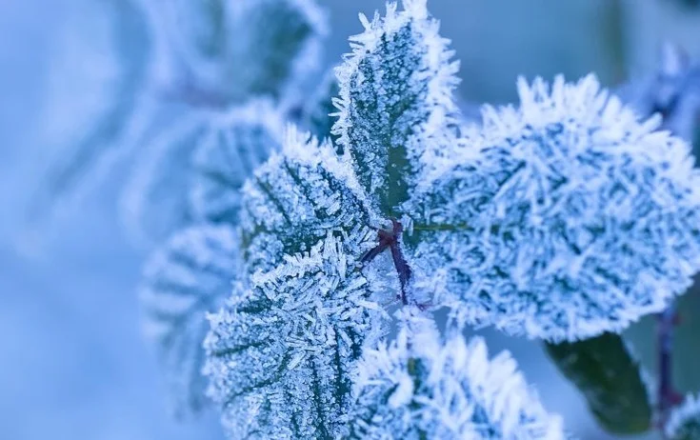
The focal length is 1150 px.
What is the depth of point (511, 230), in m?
0.138
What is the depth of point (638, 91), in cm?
21.2
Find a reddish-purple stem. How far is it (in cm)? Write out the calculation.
Location: (666, 364)
Endpoints: (662, 430), (671, 303)
Apparent size = √((671 − 662)² + (430 − 303)²) = 127 px
True size ≈ 2.3 cm
Distance = focal length × true size / apparent size = 1150 × 2.3 / 127 = 20.8 cm
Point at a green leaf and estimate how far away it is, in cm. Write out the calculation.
Location: (187, 305)
Endpoints: (175, 413), (200, 227)
Apparent size = √((200 − 175)² + (413 − 227)²) = 188 px
True size ≈ 3.3 cm
Distance = focal length × true size / apparent size = 1150 × 3.3 / 188 = 20.2 cm
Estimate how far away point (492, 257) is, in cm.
13.8
